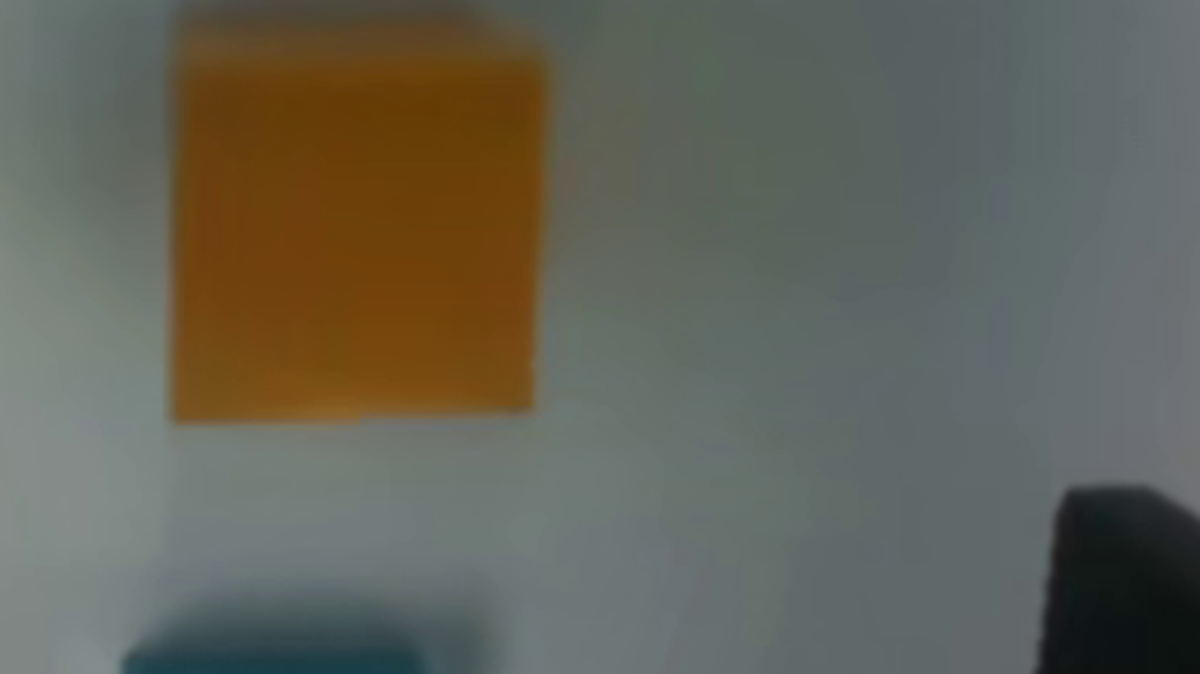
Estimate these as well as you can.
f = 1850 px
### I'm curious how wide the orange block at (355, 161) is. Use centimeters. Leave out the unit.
3.8

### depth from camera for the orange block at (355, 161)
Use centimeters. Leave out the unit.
19.4

